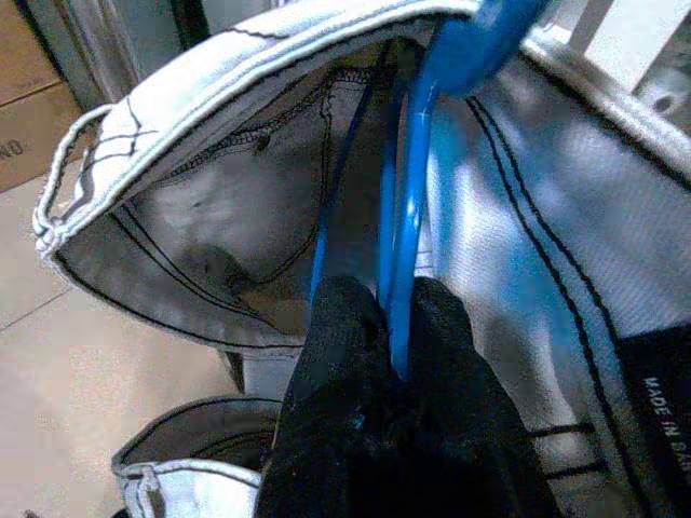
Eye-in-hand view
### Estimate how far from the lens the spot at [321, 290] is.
8.6 centimetres.

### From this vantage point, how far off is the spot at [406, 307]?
7.7 centimetres.

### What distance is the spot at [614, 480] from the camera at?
9.5 centimetres.

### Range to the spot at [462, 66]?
7.3 centimetres.

